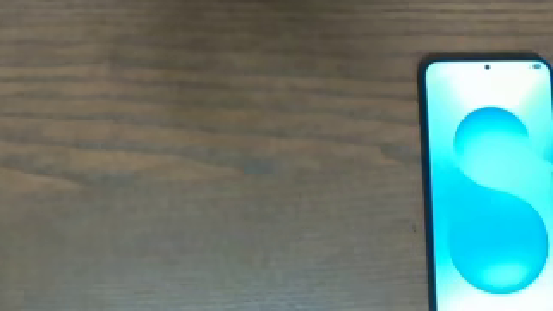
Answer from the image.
Prompt: camera to the surface at <35, 292> distance pls
Use centimeters. Just the number.
Response: 29.1

Prompt: Quick one: depth of the surface at <347, 36>? Use centimeters. Just the number.
Response: 32.2

Prompt: what depth is the surface at <383, 112> at
Use centimeters. Just the number.
Response: 31.9

Prompt: The surface at <188, 289> — depth? Use centimeters. Just the number.
Response: 29.8

Prompt: Looking at this photo, what's the depth of the surface at <124, 93>? Use centimeters. Just the number.
Response: 30.7

